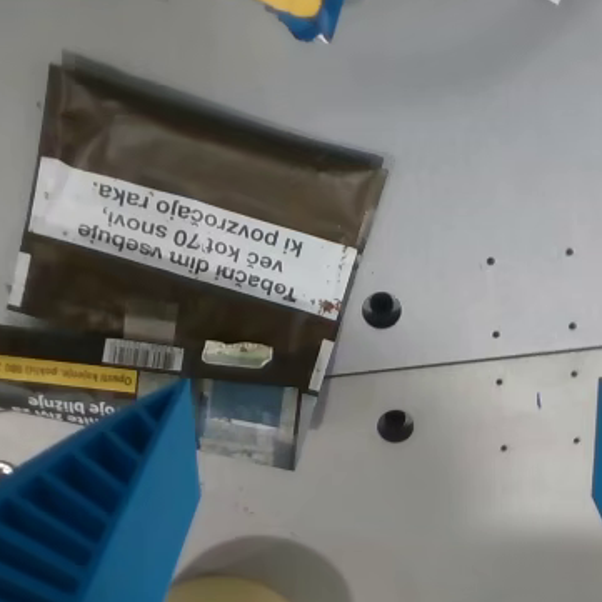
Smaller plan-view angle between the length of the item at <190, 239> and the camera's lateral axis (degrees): 15
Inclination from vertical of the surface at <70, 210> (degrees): 85
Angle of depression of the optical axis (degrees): 70
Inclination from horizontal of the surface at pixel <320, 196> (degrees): 0
